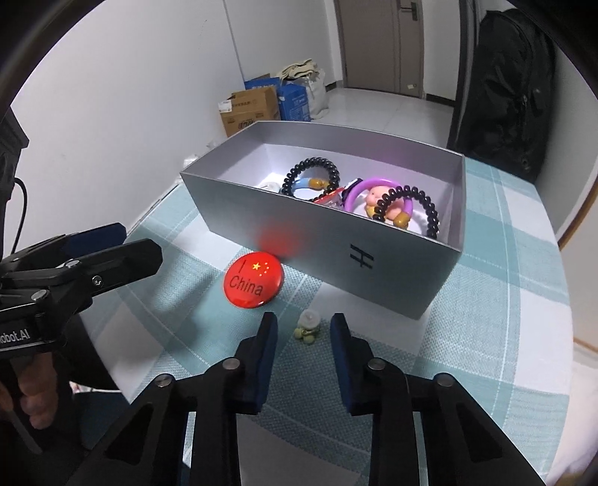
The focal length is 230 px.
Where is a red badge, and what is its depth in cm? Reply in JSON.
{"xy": [253, 279], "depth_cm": 14.7}
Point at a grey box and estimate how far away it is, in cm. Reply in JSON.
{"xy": [374, 262], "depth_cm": 10.5}
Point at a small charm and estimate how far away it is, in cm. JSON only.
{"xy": [308, 328], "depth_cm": 12.0}
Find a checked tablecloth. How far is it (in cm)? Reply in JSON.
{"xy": [486, 337], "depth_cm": 10.4}
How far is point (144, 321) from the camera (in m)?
0.14
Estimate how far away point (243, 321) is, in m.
0.14
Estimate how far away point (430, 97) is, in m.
1.59
